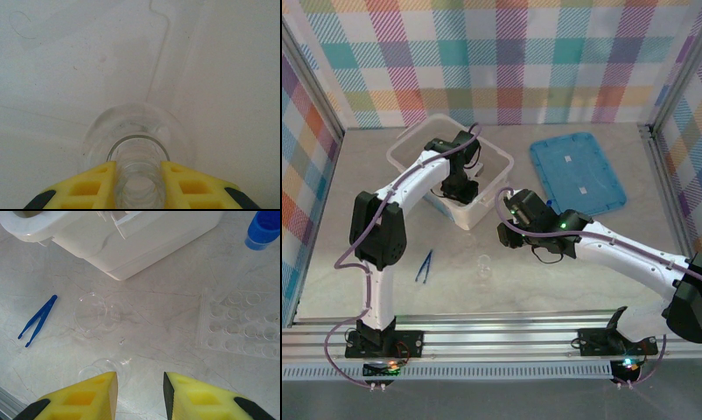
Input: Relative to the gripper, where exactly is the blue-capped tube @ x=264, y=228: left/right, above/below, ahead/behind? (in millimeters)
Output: Right 60 mm, up 74 mm and forward 27 mm.
